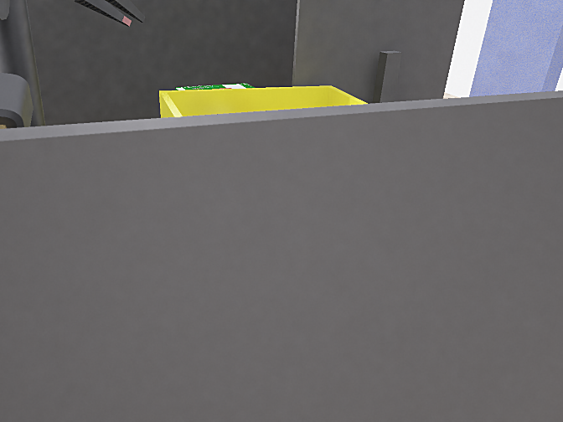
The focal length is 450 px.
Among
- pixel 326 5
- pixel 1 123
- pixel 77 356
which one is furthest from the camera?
pixel 326 5

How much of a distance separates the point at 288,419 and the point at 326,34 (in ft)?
2.711

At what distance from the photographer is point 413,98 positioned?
1276 mm

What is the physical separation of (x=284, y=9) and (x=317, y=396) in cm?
115.7

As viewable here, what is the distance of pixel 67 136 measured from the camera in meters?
0.228

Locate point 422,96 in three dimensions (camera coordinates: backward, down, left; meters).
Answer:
(-1.299, -0.330, -0.407)

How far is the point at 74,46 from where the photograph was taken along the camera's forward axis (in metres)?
1.118

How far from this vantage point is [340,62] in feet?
3.458

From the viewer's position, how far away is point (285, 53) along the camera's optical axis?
1.358 metres

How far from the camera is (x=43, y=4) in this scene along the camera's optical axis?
1055 mm

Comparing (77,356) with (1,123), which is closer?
(77,356)

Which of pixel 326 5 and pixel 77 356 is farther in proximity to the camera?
pixel 326 5

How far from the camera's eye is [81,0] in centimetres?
89.5

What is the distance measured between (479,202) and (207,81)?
1.048 metres

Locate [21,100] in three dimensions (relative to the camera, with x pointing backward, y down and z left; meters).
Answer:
(-0.400, -0.099, 0.231)

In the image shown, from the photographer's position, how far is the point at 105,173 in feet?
0.803

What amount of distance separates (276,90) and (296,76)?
0.223ft

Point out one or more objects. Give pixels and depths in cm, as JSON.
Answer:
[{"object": "monitor", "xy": [376, 47], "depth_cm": 110.6}]
